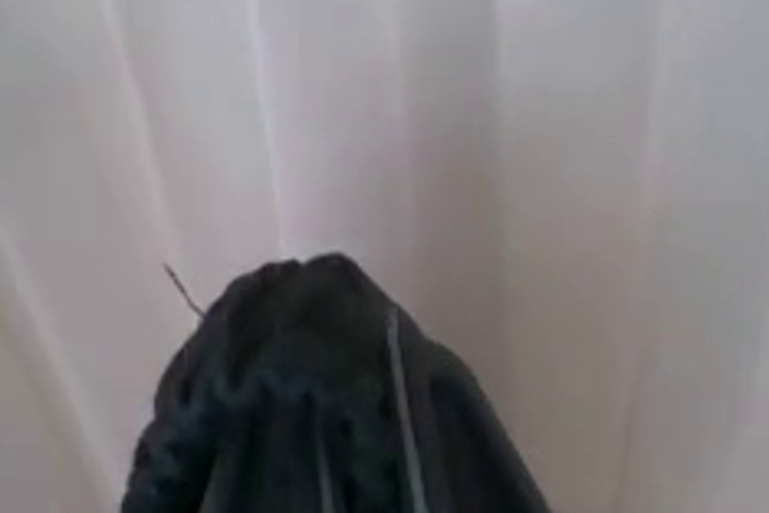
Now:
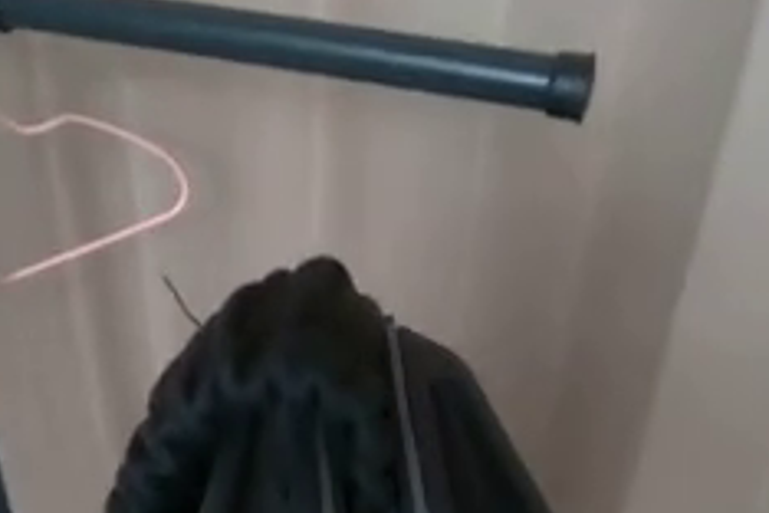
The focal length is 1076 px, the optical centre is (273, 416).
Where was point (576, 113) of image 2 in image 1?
out of view
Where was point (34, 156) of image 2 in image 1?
out of view
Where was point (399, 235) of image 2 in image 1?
out of view
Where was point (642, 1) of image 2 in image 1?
out of view
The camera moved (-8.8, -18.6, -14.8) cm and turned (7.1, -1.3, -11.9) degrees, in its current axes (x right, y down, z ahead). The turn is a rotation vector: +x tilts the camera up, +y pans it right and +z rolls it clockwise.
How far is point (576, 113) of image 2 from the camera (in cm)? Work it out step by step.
Match in image 1: out of view, so can't triangulate
Depth by eye: about 36.3 cm
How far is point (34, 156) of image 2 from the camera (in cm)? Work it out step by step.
Match in image 1: out of view, so can't triangulate
Depth by eye: about 79.9 cm
